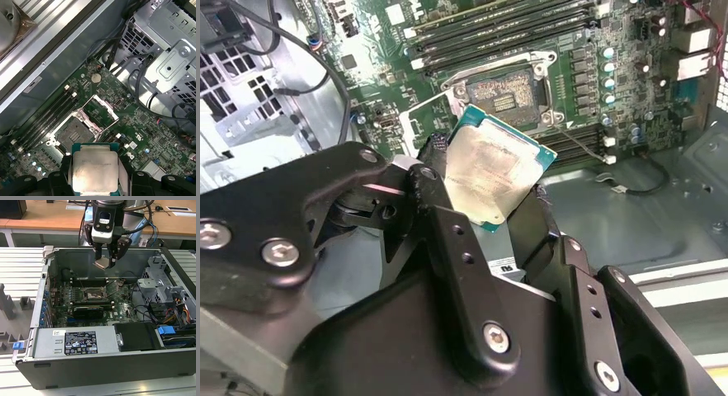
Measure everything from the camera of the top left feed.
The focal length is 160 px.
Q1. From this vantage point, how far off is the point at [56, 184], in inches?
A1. 3.8 inches

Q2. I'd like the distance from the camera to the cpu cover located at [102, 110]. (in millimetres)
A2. 327 millimetres

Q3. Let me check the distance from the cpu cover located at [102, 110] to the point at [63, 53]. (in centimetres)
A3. 16.1 centimetres

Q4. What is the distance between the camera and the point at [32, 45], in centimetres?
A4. 35.6 centimetres

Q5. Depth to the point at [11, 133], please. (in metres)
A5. 0.297 metres

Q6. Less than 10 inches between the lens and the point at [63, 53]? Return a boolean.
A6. true

